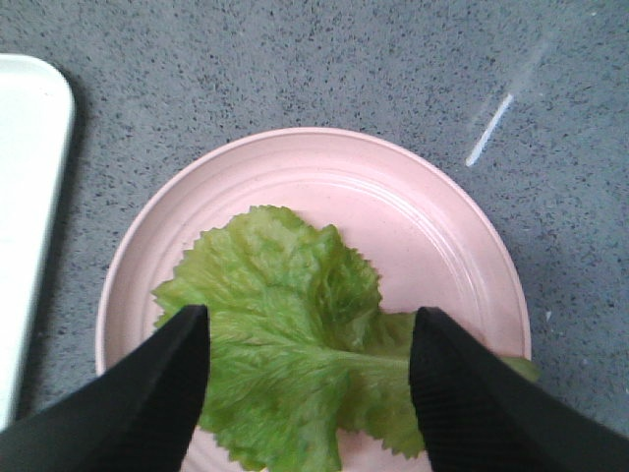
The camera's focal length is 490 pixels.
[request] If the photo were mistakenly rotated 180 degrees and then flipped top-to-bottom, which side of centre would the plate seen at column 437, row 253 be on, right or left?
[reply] left
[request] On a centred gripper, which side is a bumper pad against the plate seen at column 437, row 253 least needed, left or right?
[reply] left
